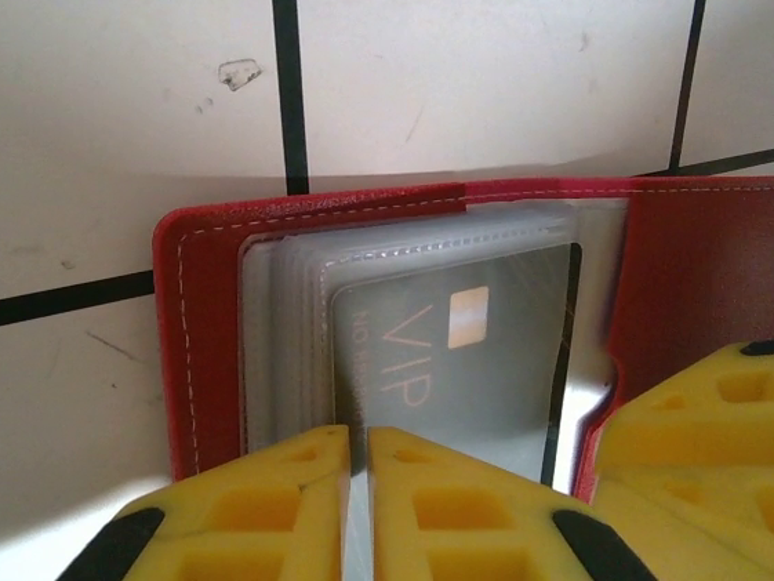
The left/right gap between the gripper fingers and the grey credit card seen at [444, 352] measures 1.5 cm to the right.
The gripper's remaining advance to be level with the grey credit card seen at [444, 352] is 1.0 cm.
The gripper, to aim squarely at the grey credit card seen at [444, 352], must move in the image up.
